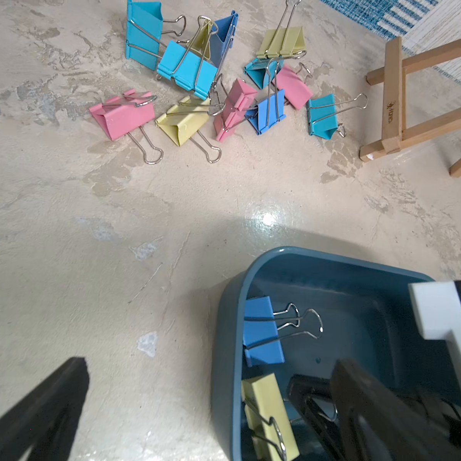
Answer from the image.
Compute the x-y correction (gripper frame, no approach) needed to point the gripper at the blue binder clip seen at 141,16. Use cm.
Aligning the claw with the blue binder clip seen at 141,16 in the gripper frame takes 6.3 cm left and 13.8 cm up.
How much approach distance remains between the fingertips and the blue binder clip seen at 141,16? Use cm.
About 22.0 cm along the axis.
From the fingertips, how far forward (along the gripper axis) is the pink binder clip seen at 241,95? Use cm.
Around 20.4 cm to go.
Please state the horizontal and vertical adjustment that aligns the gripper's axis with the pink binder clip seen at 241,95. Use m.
The gripper should go 0.027 m right and 0.079 m up.
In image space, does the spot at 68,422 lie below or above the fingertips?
In the 2D image, the spot at 68,422 is below the fingertips.
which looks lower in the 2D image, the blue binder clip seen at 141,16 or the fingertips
The fingertips are lower in the 2D image.
